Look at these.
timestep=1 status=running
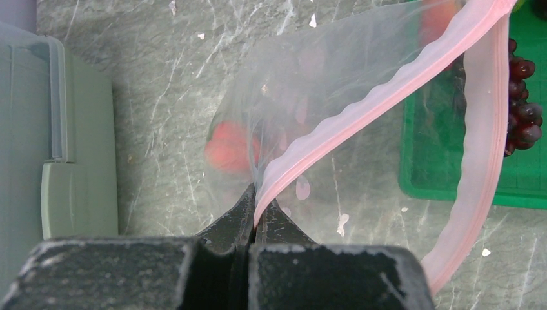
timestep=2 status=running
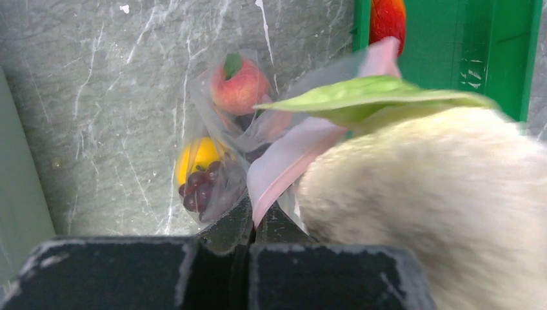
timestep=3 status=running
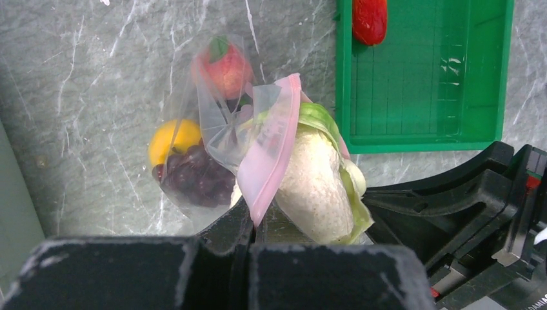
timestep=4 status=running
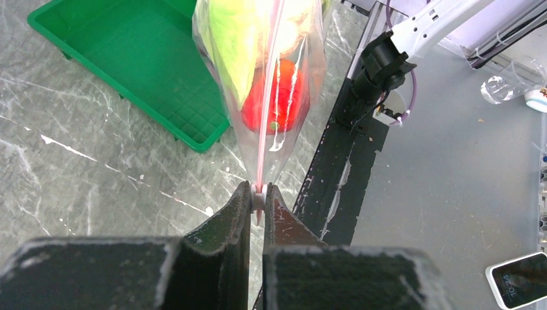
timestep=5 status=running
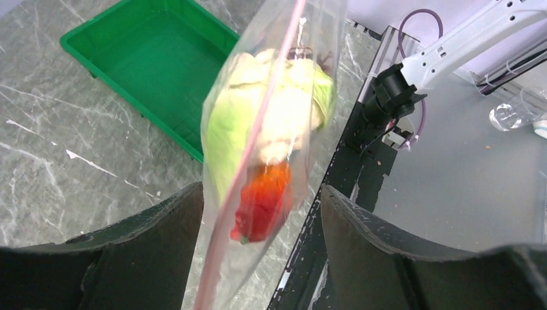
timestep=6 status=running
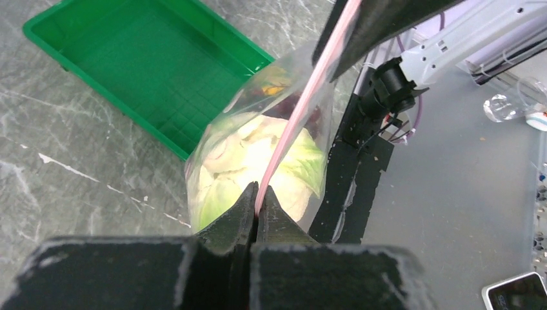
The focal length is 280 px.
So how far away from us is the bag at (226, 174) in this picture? Estimated at 19.6 centimetres.
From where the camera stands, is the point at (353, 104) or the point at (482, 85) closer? The point at (353, 104) is nearer.
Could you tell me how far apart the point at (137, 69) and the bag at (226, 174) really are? My estimate is 41.3 centimetres.
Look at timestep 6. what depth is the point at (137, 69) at Around 50.5 centimetres.
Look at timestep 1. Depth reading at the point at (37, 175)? I'd say 32.2 centimetres.
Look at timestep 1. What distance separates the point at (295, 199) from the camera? That's 39.5 centimetres.
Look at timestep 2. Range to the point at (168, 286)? It's roughly 3.1 centimetres from the lens.
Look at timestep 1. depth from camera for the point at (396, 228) Approximately 36.7 centimetres.
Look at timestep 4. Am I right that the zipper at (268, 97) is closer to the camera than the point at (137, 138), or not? yes
